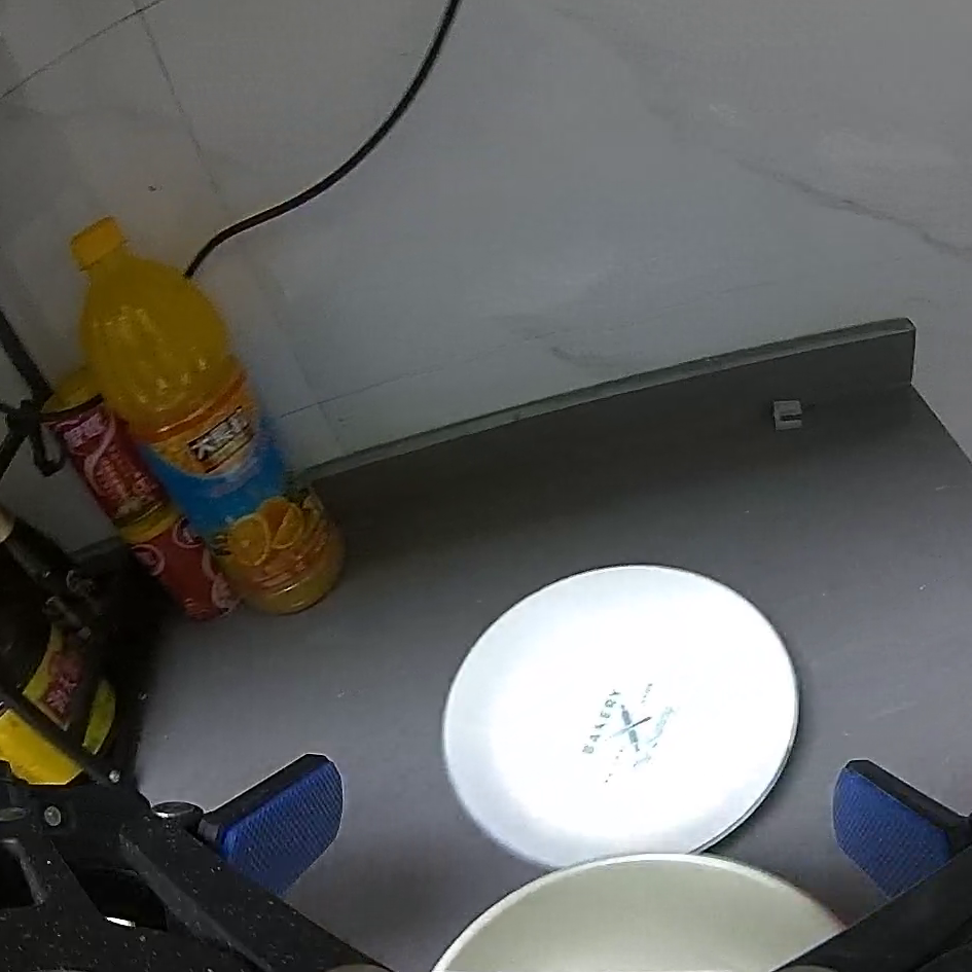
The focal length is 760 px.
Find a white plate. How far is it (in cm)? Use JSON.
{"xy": [623, 715], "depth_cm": 38.2}
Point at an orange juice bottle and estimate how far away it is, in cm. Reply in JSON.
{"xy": [154, 338], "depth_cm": 33.5}
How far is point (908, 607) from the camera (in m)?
0.392
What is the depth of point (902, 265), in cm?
45.6
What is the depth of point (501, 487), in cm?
52.0
